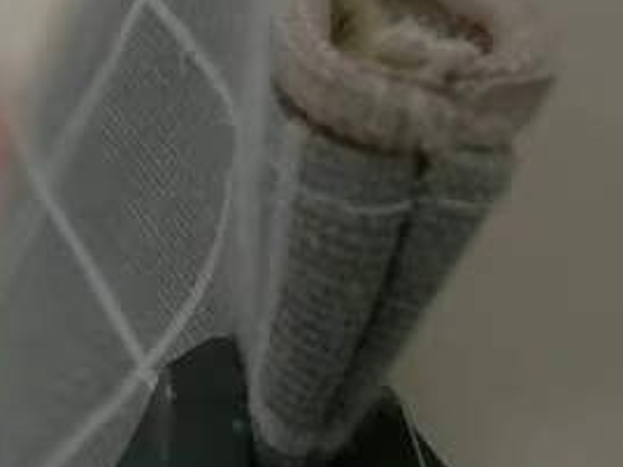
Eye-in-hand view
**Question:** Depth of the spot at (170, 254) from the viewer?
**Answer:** The spot at (170, 254) lies at roughly 11.6 centimetres from the camera.

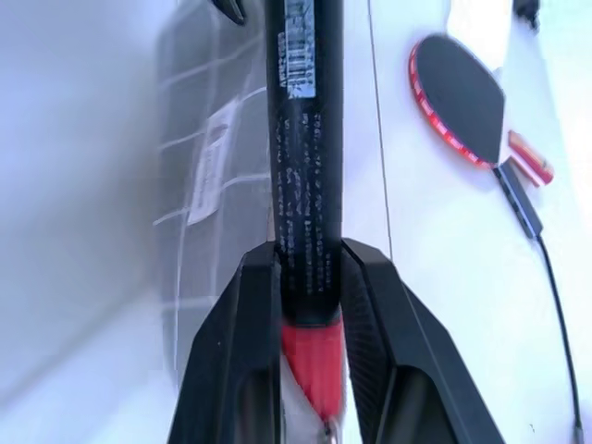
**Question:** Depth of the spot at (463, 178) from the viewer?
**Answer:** The spot at (463, 178) lies at roughly 37.3 centimetres from the camera.

